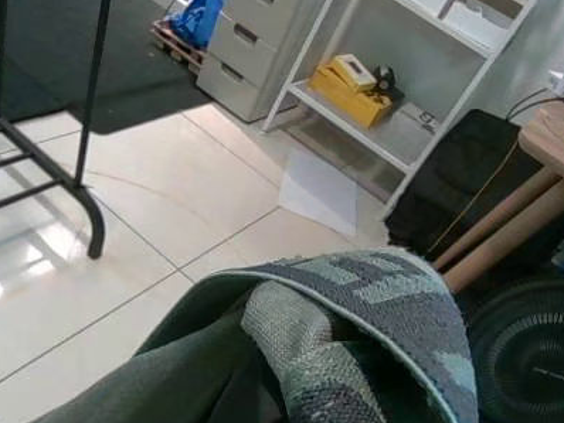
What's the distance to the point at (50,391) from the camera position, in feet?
3.3 ft.
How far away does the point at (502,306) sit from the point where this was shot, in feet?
3.3 ft.
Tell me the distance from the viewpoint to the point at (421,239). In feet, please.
5.9 ft.
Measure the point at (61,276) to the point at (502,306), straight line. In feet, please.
2.9 ft.
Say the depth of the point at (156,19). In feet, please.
7.2 ft.
